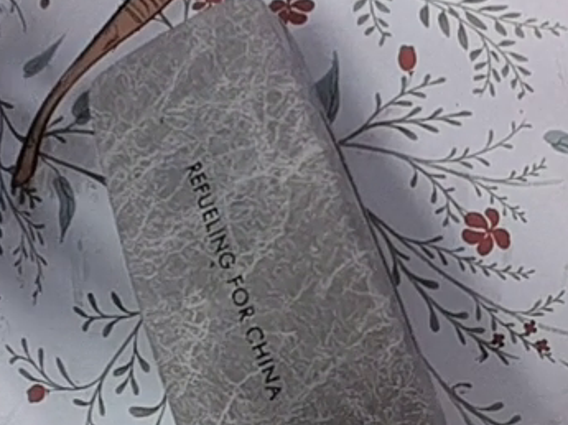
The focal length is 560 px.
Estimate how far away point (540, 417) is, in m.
0.15
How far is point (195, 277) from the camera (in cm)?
14.5
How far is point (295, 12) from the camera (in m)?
0.19
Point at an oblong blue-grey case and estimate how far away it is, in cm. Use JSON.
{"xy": [311, 422], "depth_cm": 13.2}
